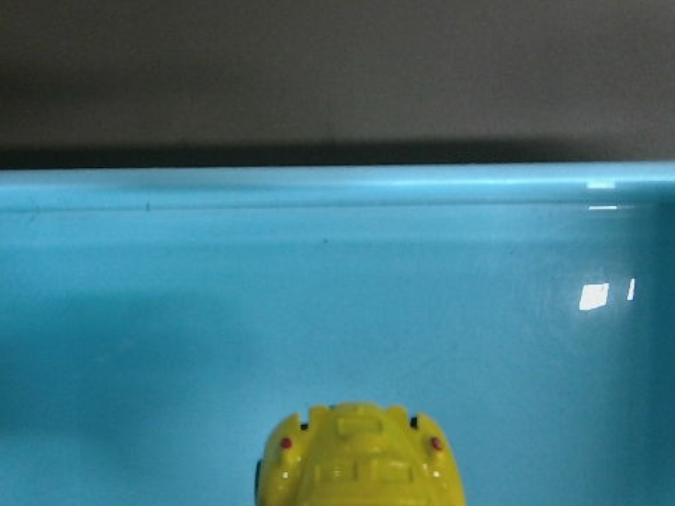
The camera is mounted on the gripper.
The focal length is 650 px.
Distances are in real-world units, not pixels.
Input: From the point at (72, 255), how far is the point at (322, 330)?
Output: ~10.2 cm
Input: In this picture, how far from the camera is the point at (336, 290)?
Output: ~25.4 cm
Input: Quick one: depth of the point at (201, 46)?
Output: ~24.8 cm
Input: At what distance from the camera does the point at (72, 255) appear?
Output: ~24.9 cm
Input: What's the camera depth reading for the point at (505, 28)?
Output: ~25.3 cm
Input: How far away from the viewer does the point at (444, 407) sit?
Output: ~26.0 cm
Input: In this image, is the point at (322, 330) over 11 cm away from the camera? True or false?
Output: True
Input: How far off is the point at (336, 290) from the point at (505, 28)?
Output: ~11.9 cm
